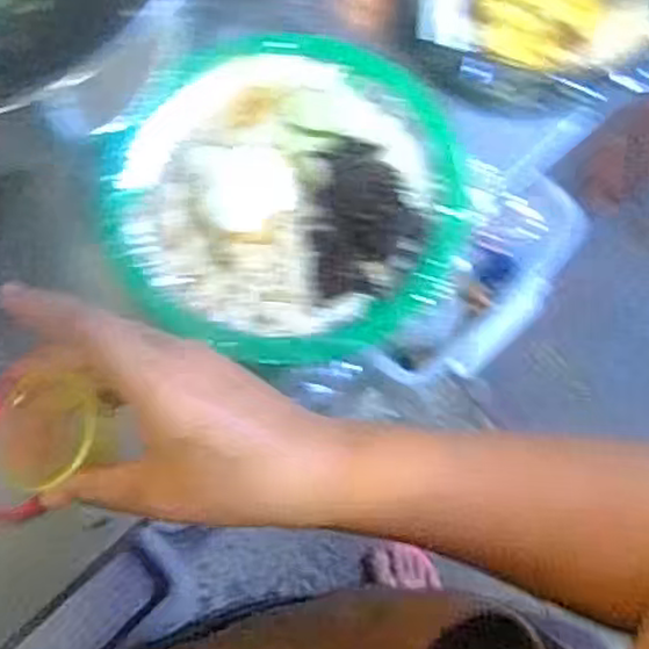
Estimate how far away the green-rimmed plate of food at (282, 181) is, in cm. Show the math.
Edge pixels: (96, 200), (471, 200)
Physical size ~ 26.9 cm
Size in pixels = 471 - 96 = 375 px
Focal length ~ 790 px
Distance = focal length * physical size / size in pixels = 790 * 26.9 / 375 = 56.7 cm
